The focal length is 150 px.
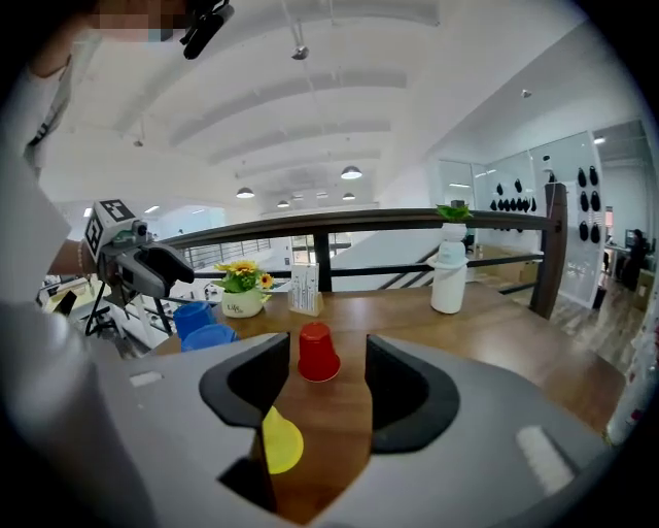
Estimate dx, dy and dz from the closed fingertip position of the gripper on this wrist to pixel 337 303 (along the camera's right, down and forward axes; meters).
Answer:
(0.039, 0.085, 0.363)

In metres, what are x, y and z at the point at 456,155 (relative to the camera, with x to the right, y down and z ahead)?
(2.672, -2.139, 2.282)

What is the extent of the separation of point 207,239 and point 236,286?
1.479ft

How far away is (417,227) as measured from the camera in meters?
0.54

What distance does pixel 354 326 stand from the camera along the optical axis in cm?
35.1

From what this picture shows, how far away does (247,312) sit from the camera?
1.341ft

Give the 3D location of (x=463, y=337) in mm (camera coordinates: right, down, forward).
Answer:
(287, 165, 242)

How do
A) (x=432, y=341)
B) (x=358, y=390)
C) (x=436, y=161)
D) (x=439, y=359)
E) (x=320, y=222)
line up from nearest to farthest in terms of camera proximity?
(x=439, y=359) → (x=358, y=390) → (x=432, y=341) → (x=320, y=222) → (x=436, y=161)

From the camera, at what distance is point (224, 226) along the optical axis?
642 mm

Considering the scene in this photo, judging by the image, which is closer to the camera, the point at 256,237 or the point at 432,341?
the point at 432,341

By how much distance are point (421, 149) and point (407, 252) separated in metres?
1.90

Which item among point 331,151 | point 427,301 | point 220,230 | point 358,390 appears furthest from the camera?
point 331,151

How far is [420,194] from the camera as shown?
2802mm

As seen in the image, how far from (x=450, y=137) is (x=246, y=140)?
170.86 inches

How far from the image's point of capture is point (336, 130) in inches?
122.26

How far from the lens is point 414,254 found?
197.6cm

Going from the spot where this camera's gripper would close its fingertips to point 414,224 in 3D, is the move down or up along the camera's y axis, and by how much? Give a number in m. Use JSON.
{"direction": "up", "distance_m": 0.185}

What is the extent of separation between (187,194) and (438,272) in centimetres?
525.6

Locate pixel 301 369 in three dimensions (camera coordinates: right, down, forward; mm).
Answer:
(-43, 184, 225)

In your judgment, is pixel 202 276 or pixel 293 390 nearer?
pixel 293 390

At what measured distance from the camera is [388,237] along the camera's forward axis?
2.03 metres

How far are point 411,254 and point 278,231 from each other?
6.343ft

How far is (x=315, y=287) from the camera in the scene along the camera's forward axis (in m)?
0.42

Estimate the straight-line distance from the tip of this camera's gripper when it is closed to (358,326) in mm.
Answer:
279

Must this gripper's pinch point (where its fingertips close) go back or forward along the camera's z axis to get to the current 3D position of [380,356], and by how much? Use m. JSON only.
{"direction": "back", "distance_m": 0.024}

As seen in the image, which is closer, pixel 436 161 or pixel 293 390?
pixel 293 390

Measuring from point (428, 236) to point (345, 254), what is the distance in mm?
1220
